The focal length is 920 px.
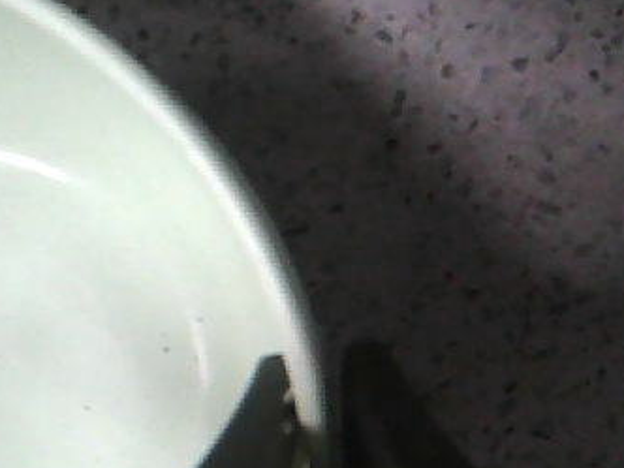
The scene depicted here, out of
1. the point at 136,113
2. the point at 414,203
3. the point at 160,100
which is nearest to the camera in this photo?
the point at 160,100

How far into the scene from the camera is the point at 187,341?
0.15 metres

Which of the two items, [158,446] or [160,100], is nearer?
[160,100]

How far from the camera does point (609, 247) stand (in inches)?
5.78

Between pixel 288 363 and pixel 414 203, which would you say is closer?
pixel 288 363

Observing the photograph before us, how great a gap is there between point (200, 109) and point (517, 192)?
0.06 m

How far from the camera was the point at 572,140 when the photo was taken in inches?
5.73

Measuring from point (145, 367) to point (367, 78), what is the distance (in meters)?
0.06

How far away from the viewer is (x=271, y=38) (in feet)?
0.50

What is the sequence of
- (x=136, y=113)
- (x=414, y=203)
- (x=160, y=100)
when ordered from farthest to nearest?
(x=414, y=203), (x=136, y=113), (x=160, y=100)

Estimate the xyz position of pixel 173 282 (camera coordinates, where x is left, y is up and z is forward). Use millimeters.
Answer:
(22, -8, 150)

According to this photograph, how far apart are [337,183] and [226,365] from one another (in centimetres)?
3.5

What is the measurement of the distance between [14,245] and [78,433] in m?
0.03

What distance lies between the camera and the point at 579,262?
14.8cm

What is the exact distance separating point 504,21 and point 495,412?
6.3 centimetres

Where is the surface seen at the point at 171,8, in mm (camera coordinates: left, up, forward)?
(24, 38, 155)

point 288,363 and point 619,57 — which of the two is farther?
point 619,57

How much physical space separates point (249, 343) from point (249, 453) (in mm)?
52

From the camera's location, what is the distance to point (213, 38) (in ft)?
0.51

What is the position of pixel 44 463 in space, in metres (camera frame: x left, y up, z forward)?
(0.046, -0.039, 0.163)

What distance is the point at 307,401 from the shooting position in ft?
0.34

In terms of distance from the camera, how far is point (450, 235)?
0.496 ft

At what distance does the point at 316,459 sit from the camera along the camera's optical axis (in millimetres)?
104
